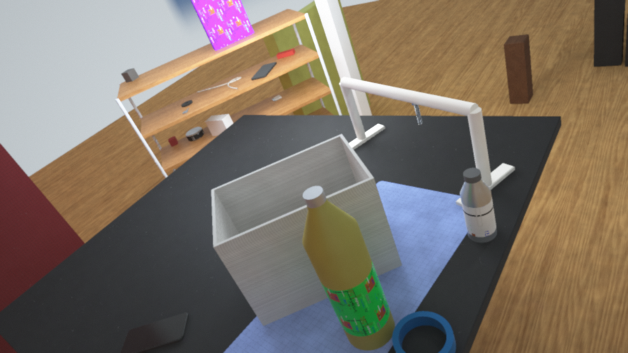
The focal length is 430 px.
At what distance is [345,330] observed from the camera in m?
0.726

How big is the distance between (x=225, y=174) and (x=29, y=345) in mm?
698

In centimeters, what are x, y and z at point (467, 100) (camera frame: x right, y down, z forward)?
(94.0, -46.7, 264.4)

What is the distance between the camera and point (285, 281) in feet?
2.651

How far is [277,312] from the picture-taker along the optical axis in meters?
0.841

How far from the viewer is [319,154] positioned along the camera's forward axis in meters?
0.919

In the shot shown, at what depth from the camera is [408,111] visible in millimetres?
2777

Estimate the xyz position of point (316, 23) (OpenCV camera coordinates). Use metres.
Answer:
(0.014, -0.895, 2.517)

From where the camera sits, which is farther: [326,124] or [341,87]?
[326,124]

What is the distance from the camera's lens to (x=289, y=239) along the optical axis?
76.4 cm

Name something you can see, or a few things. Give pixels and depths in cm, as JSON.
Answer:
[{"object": "bottle", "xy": [477, 207], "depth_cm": 78.8}]

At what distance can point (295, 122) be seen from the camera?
5.210 ft

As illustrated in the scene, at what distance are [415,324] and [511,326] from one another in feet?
2.718

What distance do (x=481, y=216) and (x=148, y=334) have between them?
0.730 meters

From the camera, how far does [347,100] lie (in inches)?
48.27

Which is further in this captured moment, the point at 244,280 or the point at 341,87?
the point at 341,87

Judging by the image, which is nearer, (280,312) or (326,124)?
(280,312)

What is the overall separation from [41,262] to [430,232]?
1456 millimetres
